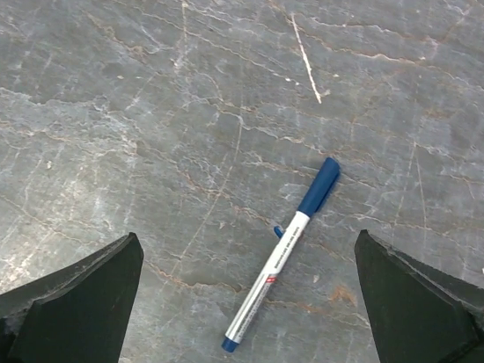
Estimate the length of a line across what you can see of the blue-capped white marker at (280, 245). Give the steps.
Real size ≈ 14.2 cm
Edges: (221, 346), (333, 158)
Size in pixels = √((333 − 221)² + (346 − 158)²) = 219 px
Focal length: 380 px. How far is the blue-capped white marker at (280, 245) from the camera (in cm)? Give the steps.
Distance = focal length × real size ÷ size in pixels = 380 × 14.2 ÷ 219 = 24.6 cm
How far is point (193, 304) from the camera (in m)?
0.25
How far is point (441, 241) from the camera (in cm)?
26.8
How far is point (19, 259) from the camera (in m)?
0.24
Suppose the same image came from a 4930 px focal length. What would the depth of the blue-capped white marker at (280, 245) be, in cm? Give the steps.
Distance = focal length × real size ÷ size in pixels = 4930 × 14.2 ÷ 219 = 319.7 cm
